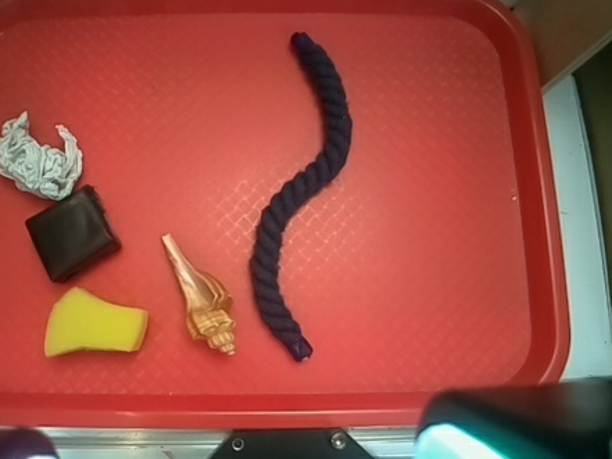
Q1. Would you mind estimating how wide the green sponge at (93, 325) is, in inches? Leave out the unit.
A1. 1.2

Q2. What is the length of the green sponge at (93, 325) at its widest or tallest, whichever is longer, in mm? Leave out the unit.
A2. 58

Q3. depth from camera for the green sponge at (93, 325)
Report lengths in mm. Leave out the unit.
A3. 259

